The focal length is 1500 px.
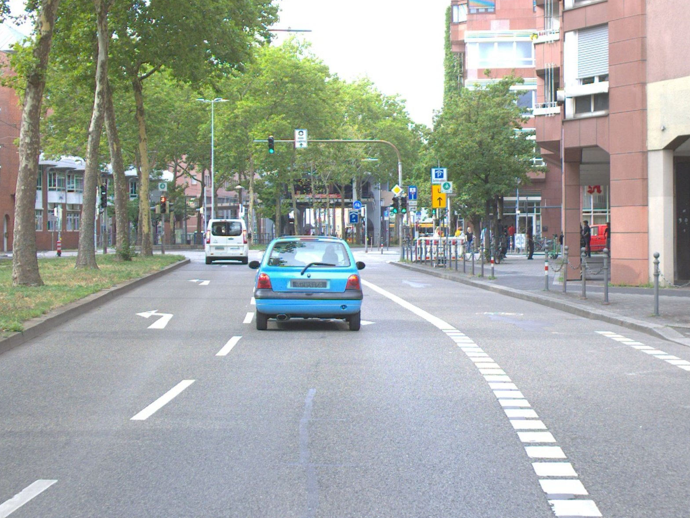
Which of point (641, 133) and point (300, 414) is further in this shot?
point (641, 133)

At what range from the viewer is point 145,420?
12.0 metres

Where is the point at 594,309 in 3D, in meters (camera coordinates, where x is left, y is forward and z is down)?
(-4.59, 27.54, 0.91)

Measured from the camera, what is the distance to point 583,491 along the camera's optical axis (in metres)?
8.83

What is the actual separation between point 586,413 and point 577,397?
3.50ft

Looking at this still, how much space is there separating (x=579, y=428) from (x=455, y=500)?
3.32m

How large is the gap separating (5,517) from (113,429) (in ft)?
11.3

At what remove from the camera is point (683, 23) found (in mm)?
33545

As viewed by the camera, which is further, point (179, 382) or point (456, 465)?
point (179, 382)

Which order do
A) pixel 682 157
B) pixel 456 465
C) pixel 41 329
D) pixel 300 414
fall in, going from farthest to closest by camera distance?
1. pixel 682 157
2. pixel 41 329
3. pixel 300 414
4. pixel 456 465

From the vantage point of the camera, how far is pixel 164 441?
11.0 metres

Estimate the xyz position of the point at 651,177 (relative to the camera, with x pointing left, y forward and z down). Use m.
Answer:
(-7.06, 34.51, -1.86)

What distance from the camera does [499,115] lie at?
229 feet

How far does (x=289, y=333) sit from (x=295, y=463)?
11.6 m

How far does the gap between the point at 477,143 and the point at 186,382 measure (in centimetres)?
4623

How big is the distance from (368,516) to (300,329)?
1425 centimetres

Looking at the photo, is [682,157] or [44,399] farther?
[682,157]

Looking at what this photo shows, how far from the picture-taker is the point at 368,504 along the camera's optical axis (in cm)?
848

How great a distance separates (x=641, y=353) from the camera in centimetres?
1878

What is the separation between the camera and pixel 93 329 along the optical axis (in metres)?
21.9

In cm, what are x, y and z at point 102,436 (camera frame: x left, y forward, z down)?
(175, 1088, 128)

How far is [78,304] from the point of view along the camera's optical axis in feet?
84.5

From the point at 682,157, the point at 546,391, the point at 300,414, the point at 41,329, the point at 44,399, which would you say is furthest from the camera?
the point at 682,157
